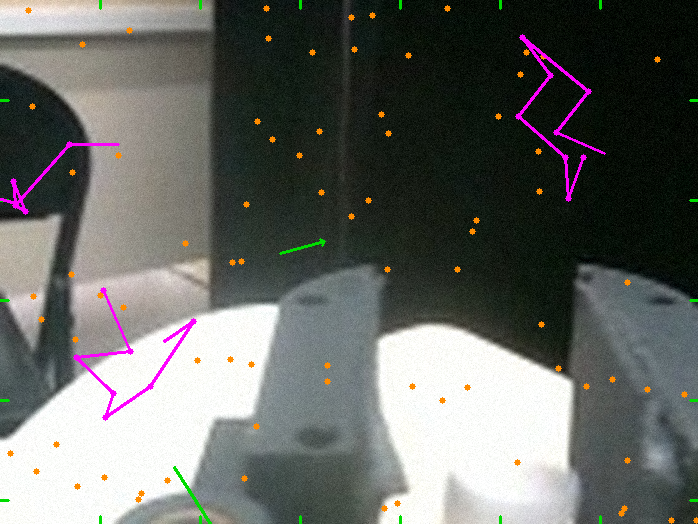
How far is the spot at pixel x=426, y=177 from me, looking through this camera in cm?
I'd say 176 cm.
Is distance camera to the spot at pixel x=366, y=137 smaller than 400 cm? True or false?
True
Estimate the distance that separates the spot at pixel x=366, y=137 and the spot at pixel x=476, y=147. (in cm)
Close to 17 cm.
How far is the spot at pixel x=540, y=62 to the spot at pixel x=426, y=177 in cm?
I get 29 cm.
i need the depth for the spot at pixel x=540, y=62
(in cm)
It's roughly 156 cm from the lens.
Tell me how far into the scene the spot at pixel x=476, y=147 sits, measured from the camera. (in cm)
Estimated at 168 cm.
